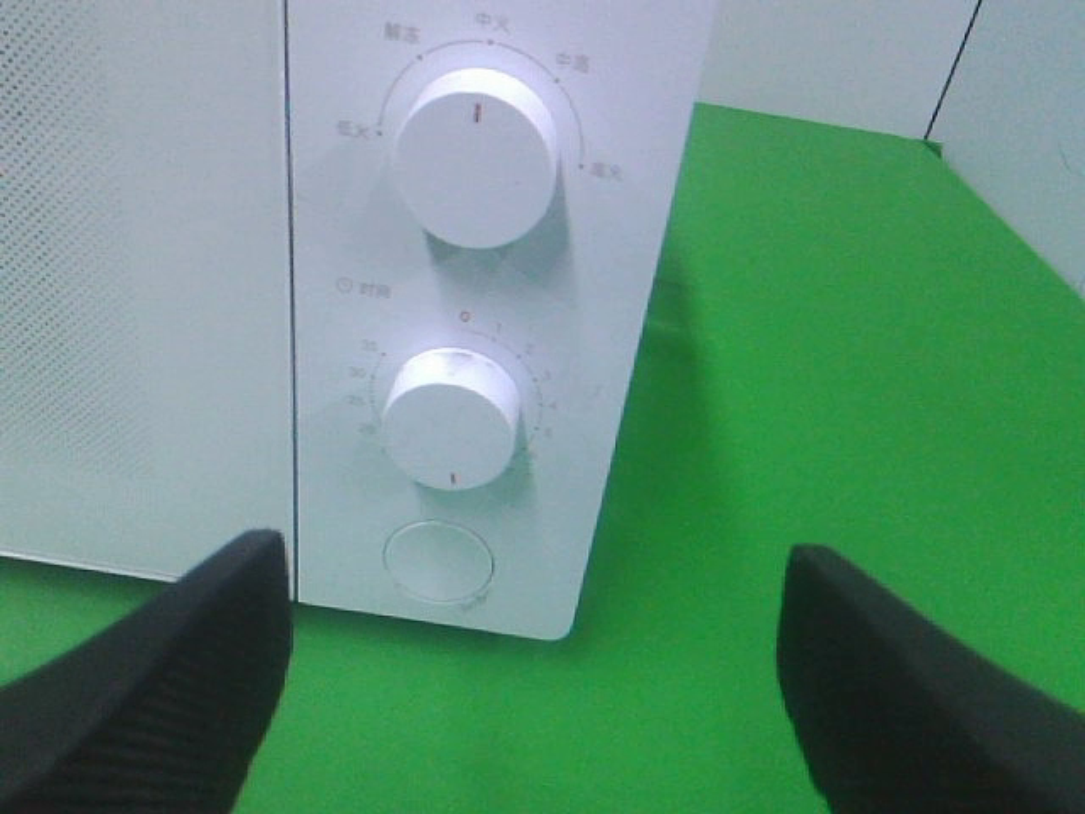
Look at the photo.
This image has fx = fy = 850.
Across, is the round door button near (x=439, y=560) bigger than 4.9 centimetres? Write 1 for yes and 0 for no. 0
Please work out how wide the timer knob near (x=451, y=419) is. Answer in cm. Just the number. 3.5
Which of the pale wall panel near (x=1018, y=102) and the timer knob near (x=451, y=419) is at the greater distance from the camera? pale wall panel
